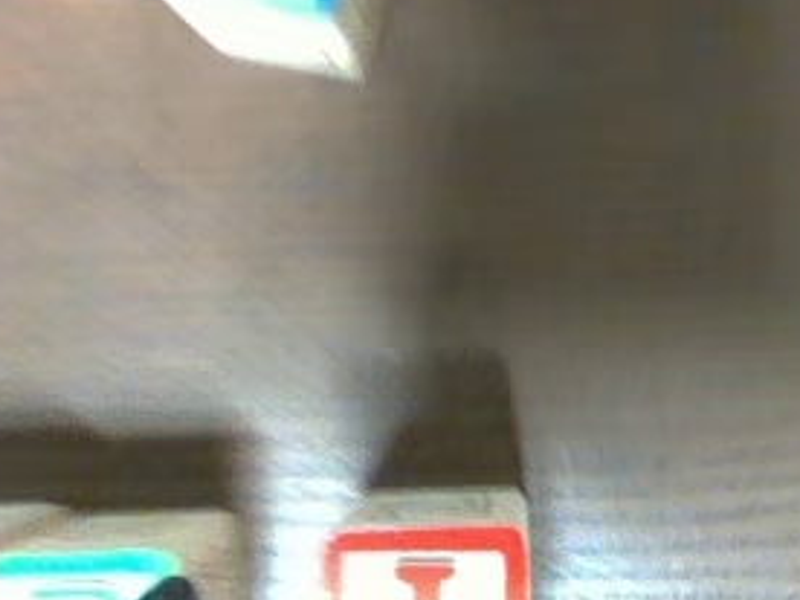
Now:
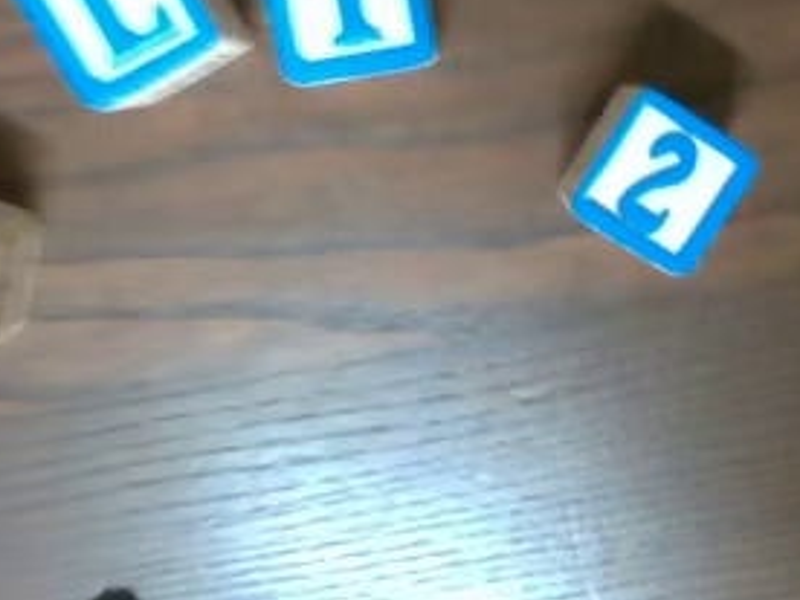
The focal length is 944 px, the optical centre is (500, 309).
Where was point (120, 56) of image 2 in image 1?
out of view
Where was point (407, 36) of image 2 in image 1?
out of view
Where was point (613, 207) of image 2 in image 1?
out of view
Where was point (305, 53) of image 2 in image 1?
out of view
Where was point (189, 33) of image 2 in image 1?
out of view
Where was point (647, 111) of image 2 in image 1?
out of view
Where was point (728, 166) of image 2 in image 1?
out of view
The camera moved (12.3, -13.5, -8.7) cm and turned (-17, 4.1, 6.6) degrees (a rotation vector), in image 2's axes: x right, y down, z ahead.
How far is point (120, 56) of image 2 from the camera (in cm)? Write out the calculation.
In image 1: out of view, so can't triangulate
Depth by eye ≈ 18.1 cm
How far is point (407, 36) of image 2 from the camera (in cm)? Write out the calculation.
In image 1: out of view, so can't triangulate
Depth by eye ≈ 18.3 cm
